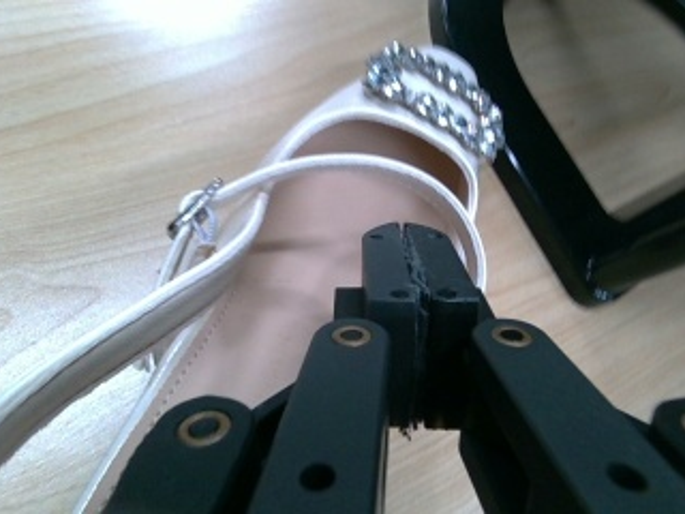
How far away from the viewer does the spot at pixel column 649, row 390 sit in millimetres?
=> Approximately 207 mm.
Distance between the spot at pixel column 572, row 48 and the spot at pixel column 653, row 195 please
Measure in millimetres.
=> approx 104 mm
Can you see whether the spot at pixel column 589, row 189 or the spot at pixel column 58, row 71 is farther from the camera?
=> The spot at pixel column 589, row 189 sits farther back.
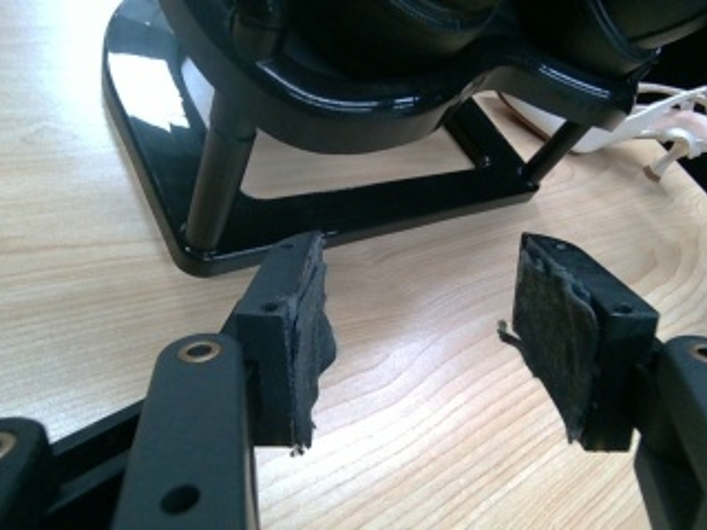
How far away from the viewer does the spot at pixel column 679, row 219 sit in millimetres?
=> Approximately 451 mm.
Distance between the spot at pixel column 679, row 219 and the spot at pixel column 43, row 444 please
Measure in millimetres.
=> approx 533 mm
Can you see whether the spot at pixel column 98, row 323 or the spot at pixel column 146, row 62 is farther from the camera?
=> The spot at pixel column 146, row 62 sits farther back.
